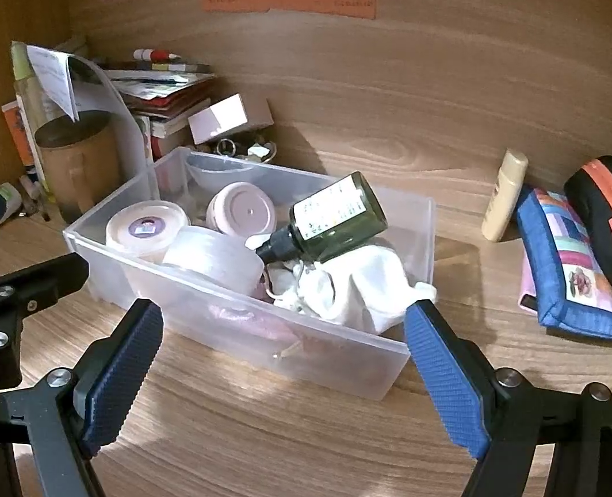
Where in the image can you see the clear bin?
(394, 362)

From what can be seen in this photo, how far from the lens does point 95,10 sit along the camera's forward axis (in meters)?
0.365

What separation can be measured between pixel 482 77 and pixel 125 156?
16.23 inches

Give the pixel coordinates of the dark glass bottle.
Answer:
(335, 219)

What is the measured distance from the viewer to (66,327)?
24.5cm

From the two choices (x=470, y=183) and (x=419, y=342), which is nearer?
(x=419, y=342)

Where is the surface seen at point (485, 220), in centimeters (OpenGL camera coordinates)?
(20.6, 2.7, -36.9)

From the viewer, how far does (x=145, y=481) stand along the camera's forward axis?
0.166m

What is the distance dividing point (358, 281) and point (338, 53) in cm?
27.0

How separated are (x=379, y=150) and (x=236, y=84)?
0.631 ft

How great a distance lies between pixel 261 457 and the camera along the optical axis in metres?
0.190

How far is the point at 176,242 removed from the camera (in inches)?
8.49

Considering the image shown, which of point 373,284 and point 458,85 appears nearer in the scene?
point 373,284

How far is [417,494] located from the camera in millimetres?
171

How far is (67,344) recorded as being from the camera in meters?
0.233

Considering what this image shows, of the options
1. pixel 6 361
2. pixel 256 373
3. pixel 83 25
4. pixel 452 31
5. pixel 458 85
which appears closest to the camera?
pixel 6 361

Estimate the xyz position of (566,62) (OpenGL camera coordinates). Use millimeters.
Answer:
(285, 186, -262)

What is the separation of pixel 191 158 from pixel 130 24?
0.248 m

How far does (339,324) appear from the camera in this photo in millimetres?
187
